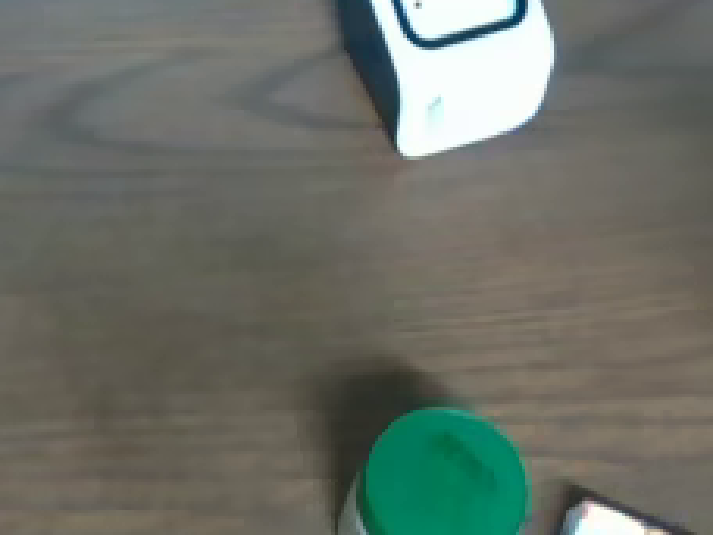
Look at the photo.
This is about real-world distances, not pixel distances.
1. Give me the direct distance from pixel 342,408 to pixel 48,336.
155 millimeters
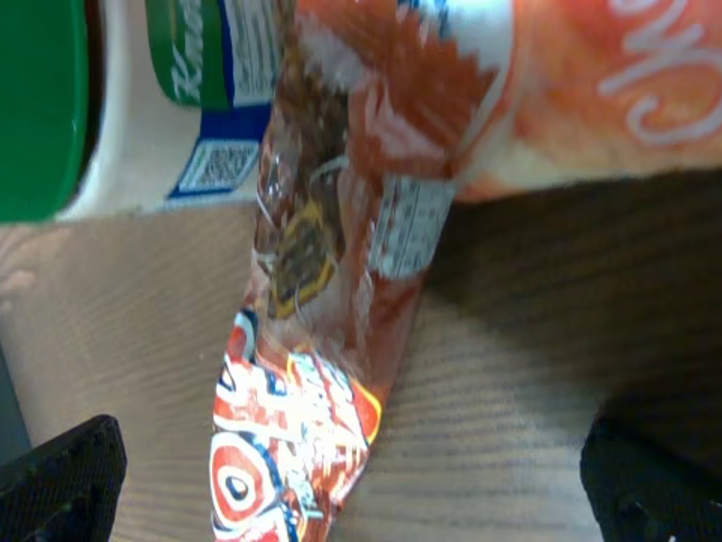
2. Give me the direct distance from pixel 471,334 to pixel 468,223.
25 millimeters
